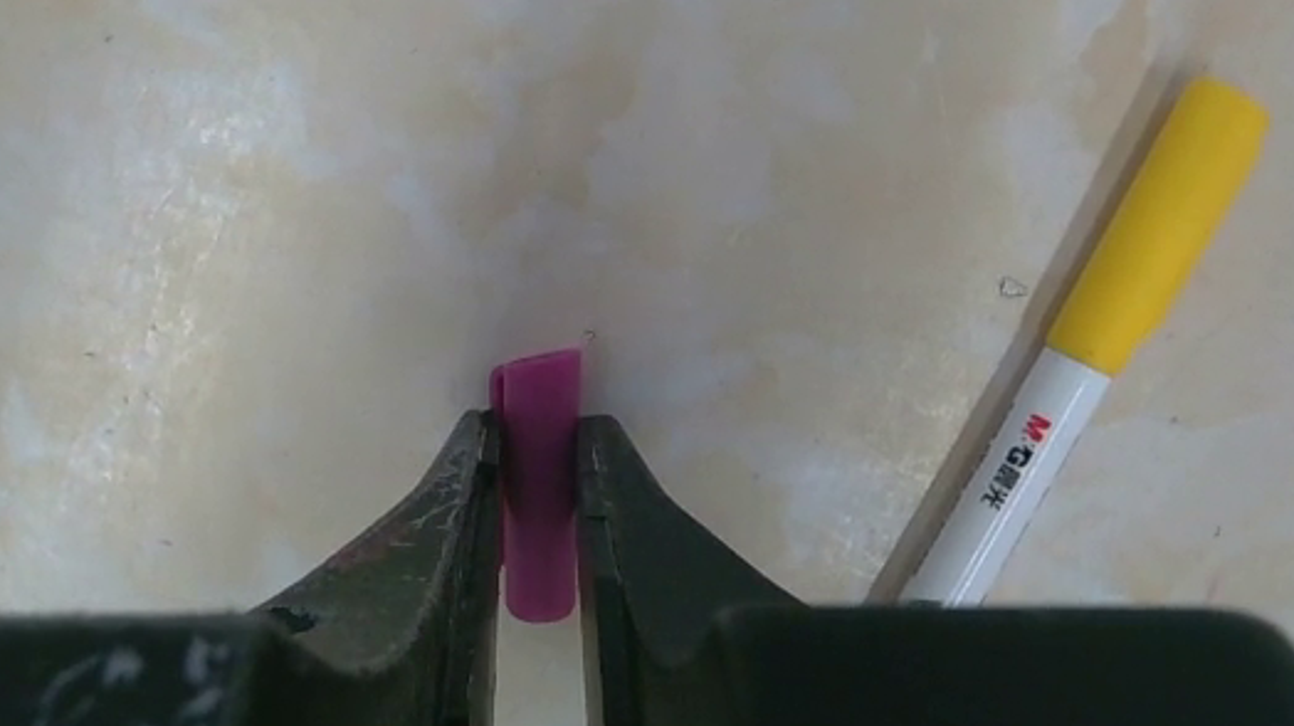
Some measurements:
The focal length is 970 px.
Length of the yellow cap at x=1196, y=166 (longest side)? Report lengths in cm. No need to be exact.
4 cm or so.
